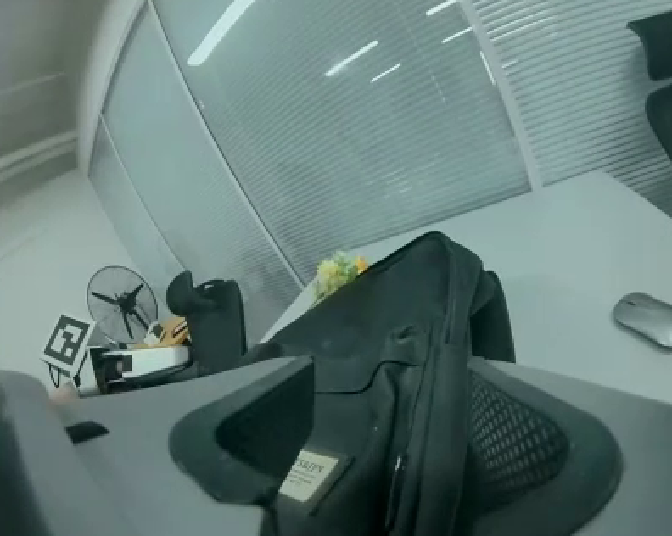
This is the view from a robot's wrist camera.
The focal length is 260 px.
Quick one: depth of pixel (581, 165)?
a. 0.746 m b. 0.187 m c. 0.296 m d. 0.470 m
d
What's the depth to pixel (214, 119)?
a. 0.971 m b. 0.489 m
a
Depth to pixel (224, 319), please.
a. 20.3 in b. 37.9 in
b
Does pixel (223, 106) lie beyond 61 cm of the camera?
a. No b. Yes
b
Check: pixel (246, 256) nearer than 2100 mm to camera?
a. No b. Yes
b
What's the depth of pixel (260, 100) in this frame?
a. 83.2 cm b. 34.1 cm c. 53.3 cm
a
